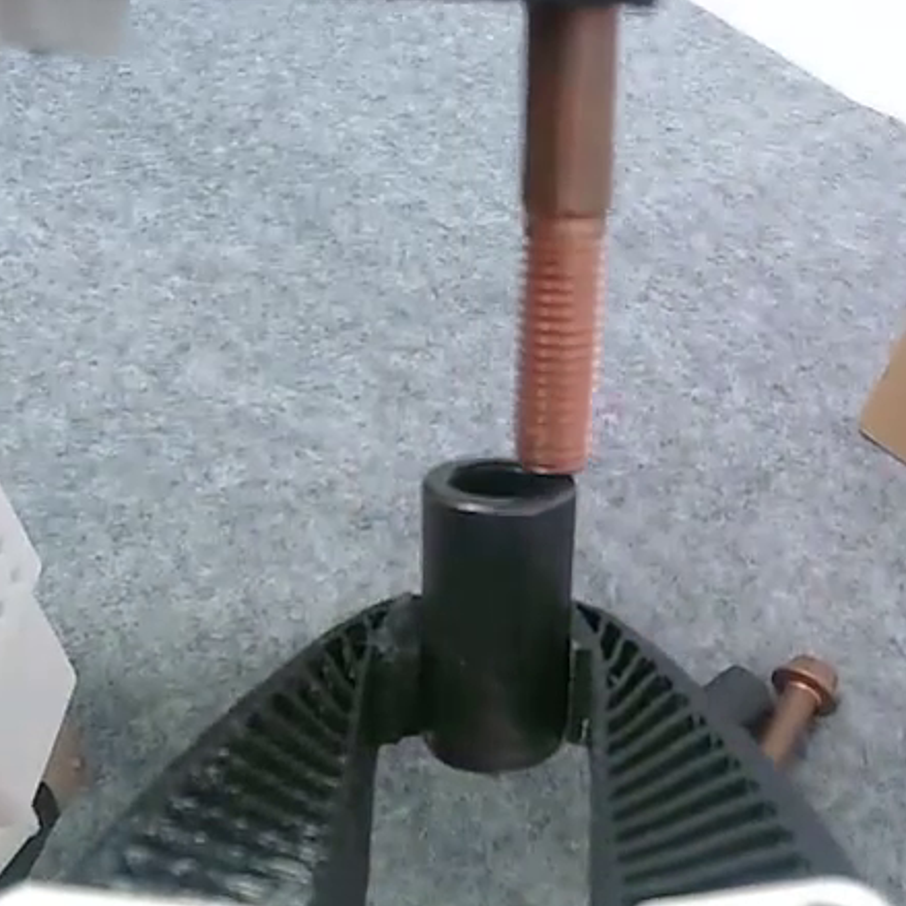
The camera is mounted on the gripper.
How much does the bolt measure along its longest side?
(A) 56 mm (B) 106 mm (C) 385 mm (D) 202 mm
A

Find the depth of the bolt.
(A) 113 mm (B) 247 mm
A

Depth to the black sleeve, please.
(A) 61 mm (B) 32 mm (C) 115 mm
C

